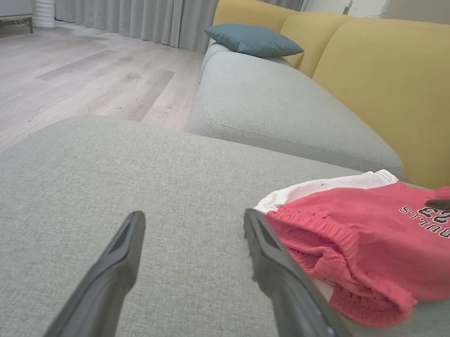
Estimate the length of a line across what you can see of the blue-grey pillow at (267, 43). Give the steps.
Physical size ≈ 65.1 cm
Opposite edges: (205, 29), (303, 51)
Apparent size = sqrt((303 - 205)^2 + (51 - 29)^2) = 100 px
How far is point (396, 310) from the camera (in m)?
0.167
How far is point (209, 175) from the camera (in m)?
0.314
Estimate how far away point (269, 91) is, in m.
0.767
